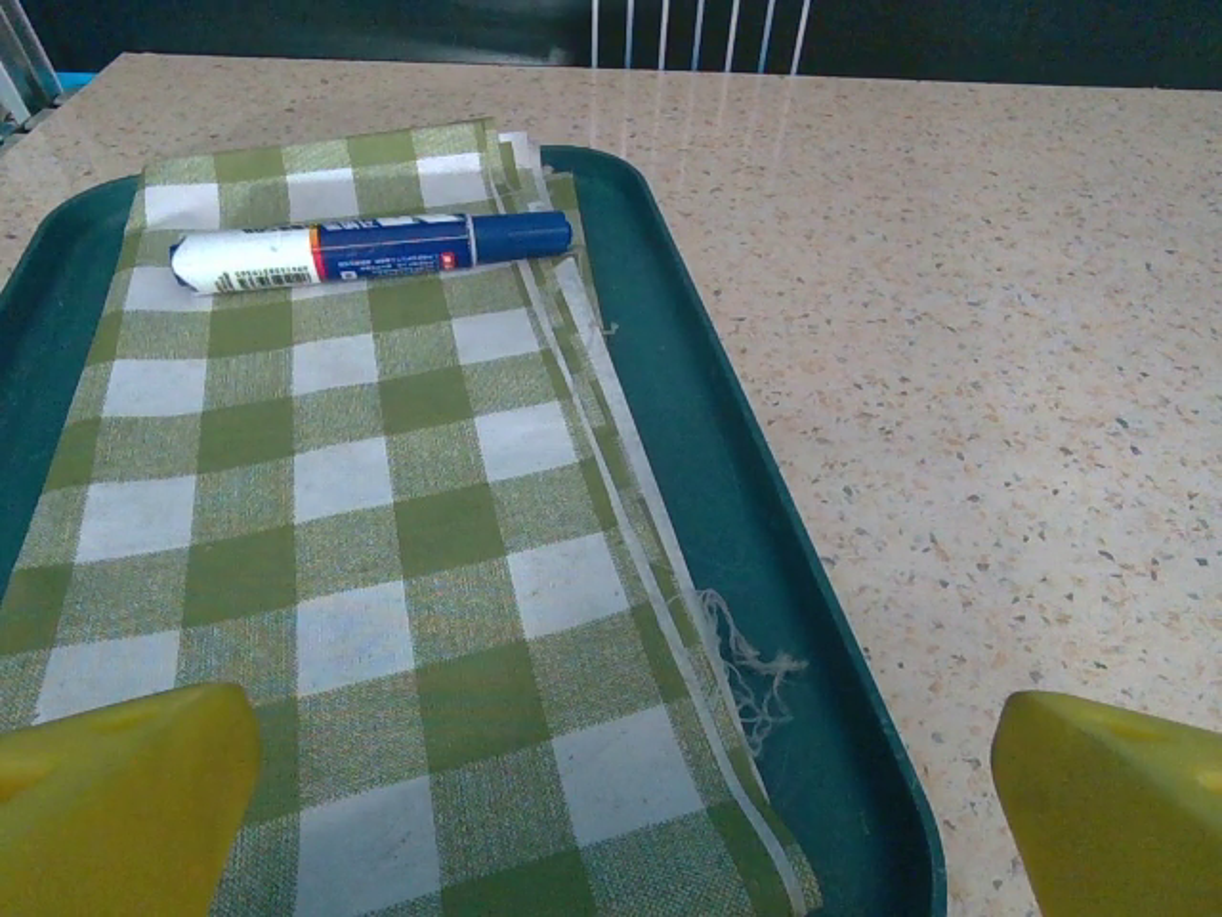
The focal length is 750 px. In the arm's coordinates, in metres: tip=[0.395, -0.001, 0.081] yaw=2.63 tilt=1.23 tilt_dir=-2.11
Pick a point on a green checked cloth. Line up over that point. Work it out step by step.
Green checked cloth: at (344, 554)
Going straight down, the gripper lands at: (605, 860)
Offset right in the image ≈ -0.065 m
Offset up in the image ≈ 0.069 m
Image right, in the arm's axes = (cos(yaw), sin(yaw)) = (cos(2.63), sin(2.63)) = (-0.872, 0.490)
Image up, in the arm's axes = (-sin(yaw), cos(yaw)) = (-0.490, -0.872)
Move = offset right × image right + offset up × image up = -0.065 × (-0.872, 0.490) + 0.069 × (-0.490, -0.872) = (0.023, -0.092) m
Target = tip + move = (0.395, -0.001) + (0.023, -0.092) = (0.418, -0.093) m
Distance to move = √(0.023² + (-0.092)²) = 0.095 m
Already lined up (within 0.02 m)? 0.095 ≥ 0.02, so no
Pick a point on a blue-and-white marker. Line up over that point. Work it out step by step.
Blue-and-white marker: at (363, 251)
Going straight down, the gripper lands at: (605, 860)
Offset right in the image ≈ -0.083 m
Offset up in the image ≈ 0.178 m
Image right, in the arm's axes = (cos(yaw), sin(yaw)) = (cos(2.63), sin(2.63)) = (-0.872, 0.490)
Image up, in the arm's axes = (-sin(yaw), cos(yaw)) = (-0.490, -0.872)
Move = offset right × image right + offset up × image up = -0.083 × (-0.872, 0.490) + 0.178 × (-0.490, -0.872) = (-0.015, -0.196) m
Target = tip + move = (0.395, -0.001) + (-0.015, -0.196) = (0.380, -0.197) m
Distance to move = √((-0.015)² + (-0.196)²) = 0.197 m
Already lined up (within 0.02 m)? 0.197 ≥ 0.02, so no
